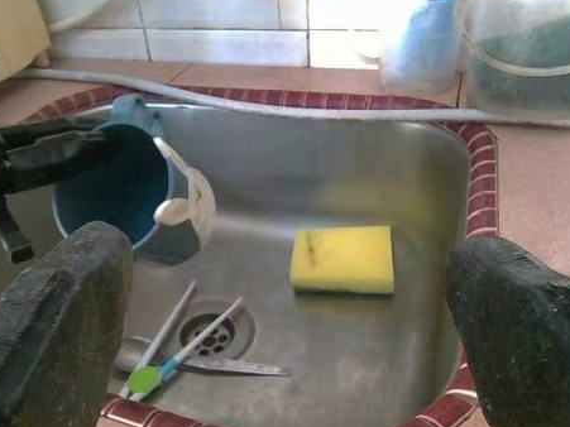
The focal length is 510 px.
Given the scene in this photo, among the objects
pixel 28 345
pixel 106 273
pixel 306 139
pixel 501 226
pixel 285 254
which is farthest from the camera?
pixel 285 254

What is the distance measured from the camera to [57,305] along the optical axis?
2.60 inches

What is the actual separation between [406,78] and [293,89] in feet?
0.35

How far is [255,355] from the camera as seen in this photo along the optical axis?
437 millimetres

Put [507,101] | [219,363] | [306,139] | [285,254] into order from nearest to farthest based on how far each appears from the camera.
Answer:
[507,101]
[219,363]
[306,139]
[285,254]

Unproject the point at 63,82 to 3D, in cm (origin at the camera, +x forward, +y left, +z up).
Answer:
(54.7, 24.5, 14.5)

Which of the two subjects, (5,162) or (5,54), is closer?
(5,162)

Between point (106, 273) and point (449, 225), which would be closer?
point (106, 273)

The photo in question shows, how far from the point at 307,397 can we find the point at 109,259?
34.8 centimetres

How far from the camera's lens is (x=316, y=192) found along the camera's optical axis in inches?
20.22

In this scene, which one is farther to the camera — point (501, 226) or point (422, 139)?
point (422, 139)

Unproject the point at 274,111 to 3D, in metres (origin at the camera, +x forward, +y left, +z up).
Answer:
(0.464, 0.010, 0.093)

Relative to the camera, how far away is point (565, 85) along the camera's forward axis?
366 millimetres

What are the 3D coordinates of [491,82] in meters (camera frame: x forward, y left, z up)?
(0.388, -0.151, 0.096)

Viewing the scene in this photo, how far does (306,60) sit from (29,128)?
328 mm

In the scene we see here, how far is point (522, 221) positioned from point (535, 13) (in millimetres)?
147

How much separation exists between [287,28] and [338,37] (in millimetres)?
53

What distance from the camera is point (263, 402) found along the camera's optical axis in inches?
15.77

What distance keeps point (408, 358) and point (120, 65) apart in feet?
1.45

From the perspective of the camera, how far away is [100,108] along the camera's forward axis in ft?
1.71

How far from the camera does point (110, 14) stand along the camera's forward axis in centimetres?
56.8

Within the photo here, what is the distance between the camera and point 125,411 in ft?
0.71

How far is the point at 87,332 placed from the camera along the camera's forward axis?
7.3 centimetres
